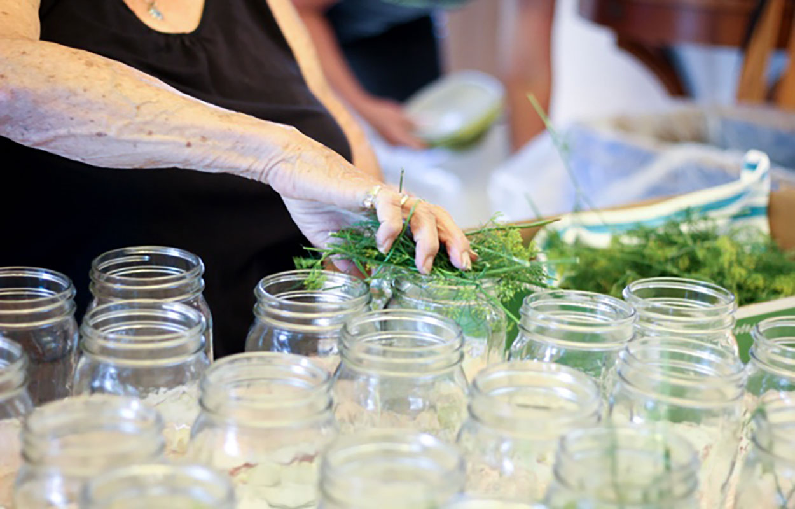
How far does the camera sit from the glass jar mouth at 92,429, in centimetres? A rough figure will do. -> 85 cm
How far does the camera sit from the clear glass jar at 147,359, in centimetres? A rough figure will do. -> 95 cm
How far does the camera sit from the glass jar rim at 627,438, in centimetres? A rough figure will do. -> 86 cm
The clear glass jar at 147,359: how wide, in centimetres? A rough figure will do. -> 10 cm
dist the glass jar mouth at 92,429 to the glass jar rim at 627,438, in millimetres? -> 332 mm
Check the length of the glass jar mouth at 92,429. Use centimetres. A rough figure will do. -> 9 cm
